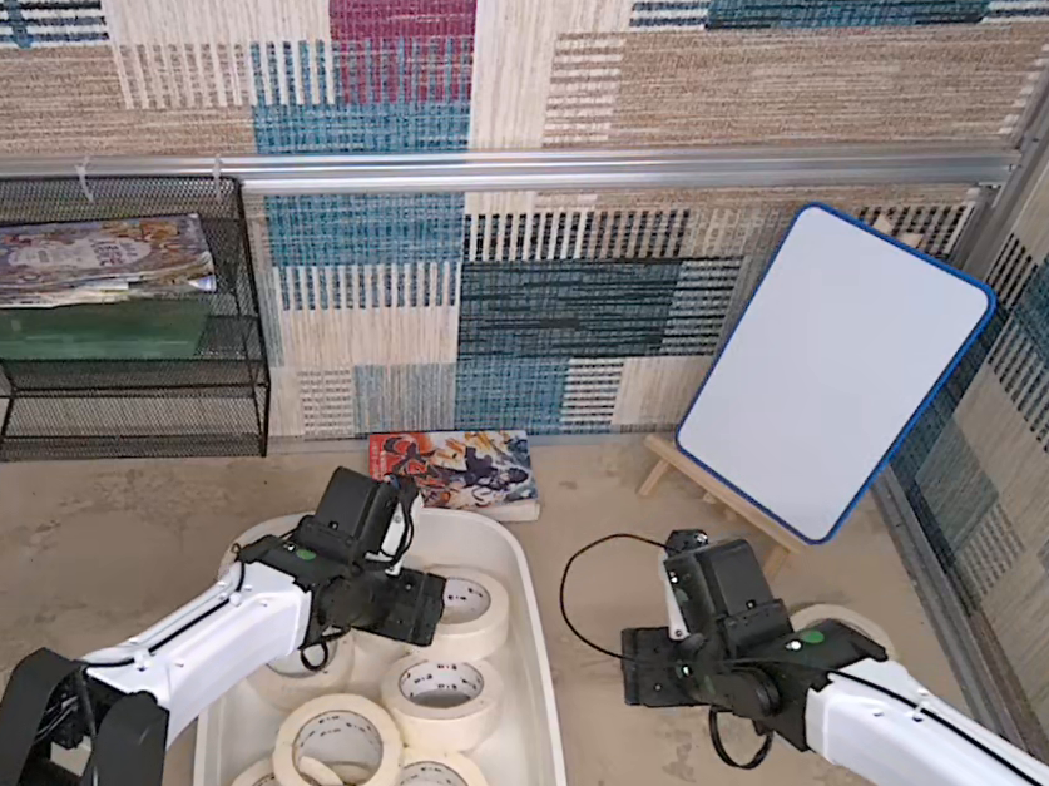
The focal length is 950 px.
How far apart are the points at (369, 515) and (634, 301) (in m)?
0.542
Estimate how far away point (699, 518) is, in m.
1.118
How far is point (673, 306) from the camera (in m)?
1.140
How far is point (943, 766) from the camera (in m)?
0.521
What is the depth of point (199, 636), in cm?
59.2
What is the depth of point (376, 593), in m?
0.817
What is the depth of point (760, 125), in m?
0.960
